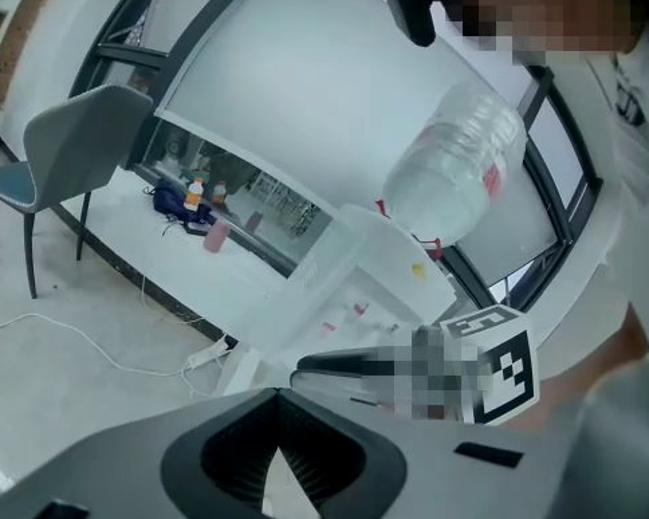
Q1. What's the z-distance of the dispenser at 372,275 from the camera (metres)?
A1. 0.411 metres

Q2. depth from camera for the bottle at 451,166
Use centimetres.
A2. 40.6 centimetres

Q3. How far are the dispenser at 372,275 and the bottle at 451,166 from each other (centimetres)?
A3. 29.4 centimetres

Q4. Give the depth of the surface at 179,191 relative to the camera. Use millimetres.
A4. 811 millimetres

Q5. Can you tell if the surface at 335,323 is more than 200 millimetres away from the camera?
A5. yep

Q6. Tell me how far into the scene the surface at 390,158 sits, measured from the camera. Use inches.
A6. 38.7 inches

